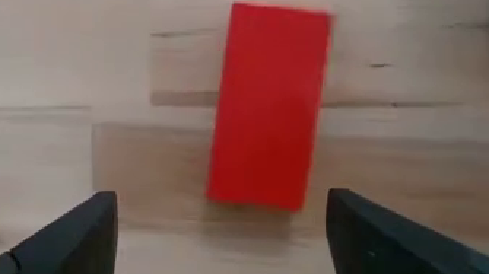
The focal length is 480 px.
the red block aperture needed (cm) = 3
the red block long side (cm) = 6
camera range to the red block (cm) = 14
